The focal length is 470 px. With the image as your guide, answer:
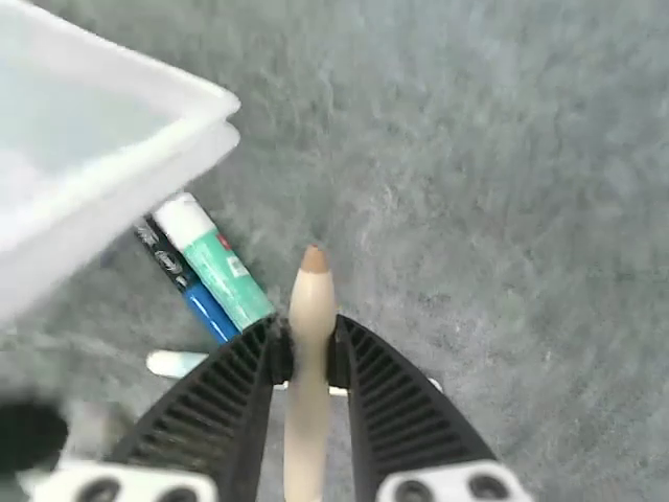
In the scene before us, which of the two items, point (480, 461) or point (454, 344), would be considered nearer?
point (480, 461)

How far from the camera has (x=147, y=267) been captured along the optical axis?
0.24 meters

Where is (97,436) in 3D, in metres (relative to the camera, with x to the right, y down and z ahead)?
(-0.124, 0.093, 0.238)

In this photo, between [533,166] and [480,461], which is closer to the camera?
[480,461]

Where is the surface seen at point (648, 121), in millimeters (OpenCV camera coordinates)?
(154, -66, 239)

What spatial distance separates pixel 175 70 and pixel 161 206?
0.233ft

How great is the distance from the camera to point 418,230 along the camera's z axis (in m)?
0.24

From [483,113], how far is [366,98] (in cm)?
6.0

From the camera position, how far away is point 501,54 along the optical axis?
0.787ft

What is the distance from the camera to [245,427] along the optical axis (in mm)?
91

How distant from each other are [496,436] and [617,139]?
162 mm

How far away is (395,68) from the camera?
23.6 cm

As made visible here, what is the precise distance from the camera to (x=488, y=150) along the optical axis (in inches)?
9.38

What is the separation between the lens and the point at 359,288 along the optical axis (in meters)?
0.24

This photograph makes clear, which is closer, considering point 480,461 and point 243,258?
point 480,461

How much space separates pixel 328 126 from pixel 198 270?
9.6cm

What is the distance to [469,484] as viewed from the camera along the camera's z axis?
74 millimetres

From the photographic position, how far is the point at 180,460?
8.1 cm

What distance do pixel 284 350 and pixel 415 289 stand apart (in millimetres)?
129

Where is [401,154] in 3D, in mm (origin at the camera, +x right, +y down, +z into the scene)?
(30, -49, 237)

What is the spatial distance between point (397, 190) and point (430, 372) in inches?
3.70
